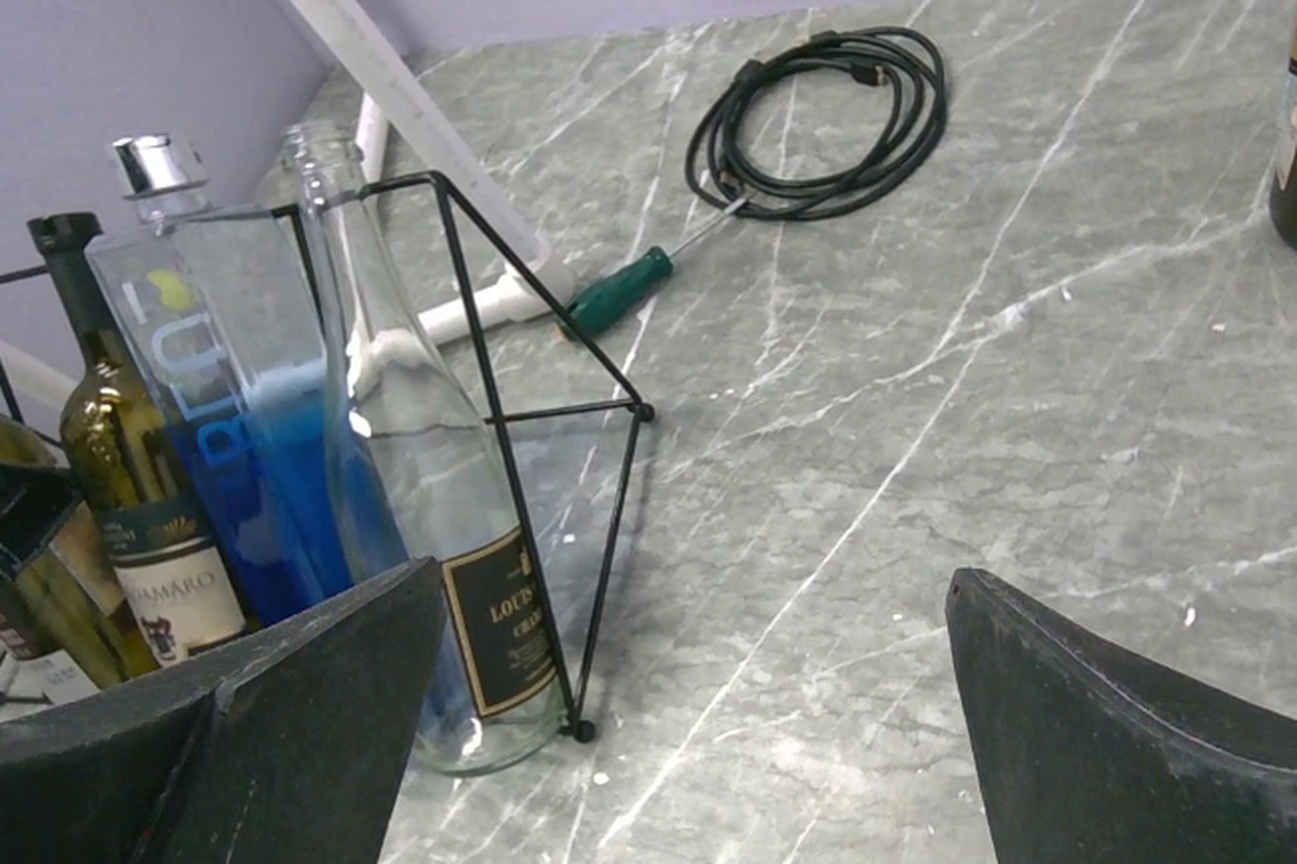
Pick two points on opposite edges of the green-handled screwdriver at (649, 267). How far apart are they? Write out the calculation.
Physical span ≈ 14.3 cm
Edges: (577, 322), (748, 194)
Span in the image = sqrt((748 - 577)^2 + (322 - 194)^2) = 214 px
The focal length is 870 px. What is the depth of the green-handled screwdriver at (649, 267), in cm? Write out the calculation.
Depth = focal length * physical span / span in the image = 870 * 14.3 / 214 = 58.1 cm
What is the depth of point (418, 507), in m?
0.377
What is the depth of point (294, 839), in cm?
9.9
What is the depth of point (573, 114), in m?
0.707
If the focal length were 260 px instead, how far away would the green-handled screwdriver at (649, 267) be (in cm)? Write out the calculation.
Depth = focal length * physical span / span in the image = 260 * 14.3 / 214 = 17.4 cm
